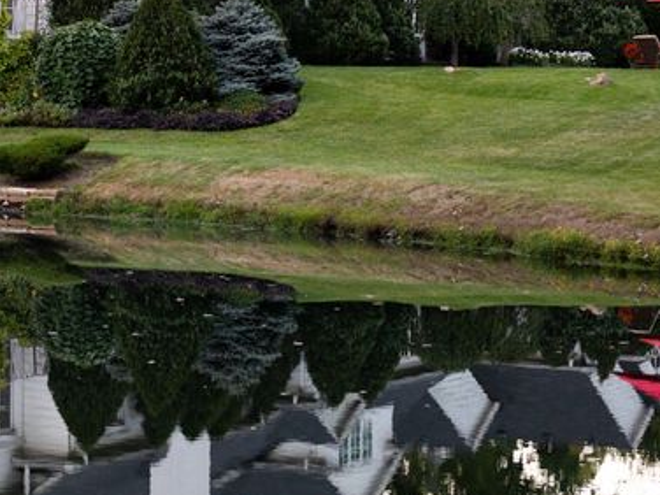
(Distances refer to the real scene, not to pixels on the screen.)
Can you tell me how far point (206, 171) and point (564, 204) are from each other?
23.8ft

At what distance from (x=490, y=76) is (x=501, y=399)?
80.3ft

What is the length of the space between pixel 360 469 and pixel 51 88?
25.6 metres

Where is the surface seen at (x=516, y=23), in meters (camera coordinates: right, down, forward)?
(4.83, -5.79, 49.41)

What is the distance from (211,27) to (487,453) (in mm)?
25752

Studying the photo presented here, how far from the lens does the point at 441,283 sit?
25084 mm

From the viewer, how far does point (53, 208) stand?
33.4m

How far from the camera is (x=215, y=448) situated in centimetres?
1584

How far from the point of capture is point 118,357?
1982 centimetres

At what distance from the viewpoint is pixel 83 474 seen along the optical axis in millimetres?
14978

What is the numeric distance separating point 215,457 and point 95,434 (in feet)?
4.58

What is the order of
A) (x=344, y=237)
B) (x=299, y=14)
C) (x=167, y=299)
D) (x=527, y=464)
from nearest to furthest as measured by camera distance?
1. (x=527, y=464)
2. (x=167, y=299)
3. (x=344, y=237)
4. (x=299, y=14)

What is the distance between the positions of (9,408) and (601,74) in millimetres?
25271

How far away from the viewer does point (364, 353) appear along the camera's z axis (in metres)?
20.4

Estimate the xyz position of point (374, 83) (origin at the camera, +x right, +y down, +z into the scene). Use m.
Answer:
(0.99, -3.62, 42.00)

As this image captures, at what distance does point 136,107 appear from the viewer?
1530 inches

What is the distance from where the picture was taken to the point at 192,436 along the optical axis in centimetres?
1625

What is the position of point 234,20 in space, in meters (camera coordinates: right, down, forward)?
(-2.03, -4.83, 40.34)

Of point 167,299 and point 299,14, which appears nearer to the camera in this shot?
point 167,299

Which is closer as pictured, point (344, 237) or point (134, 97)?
point (344, 237)

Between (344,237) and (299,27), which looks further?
(299,27)

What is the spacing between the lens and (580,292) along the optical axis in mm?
24469

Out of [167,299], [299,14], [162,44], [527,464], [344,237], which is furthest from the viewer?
[299,14]
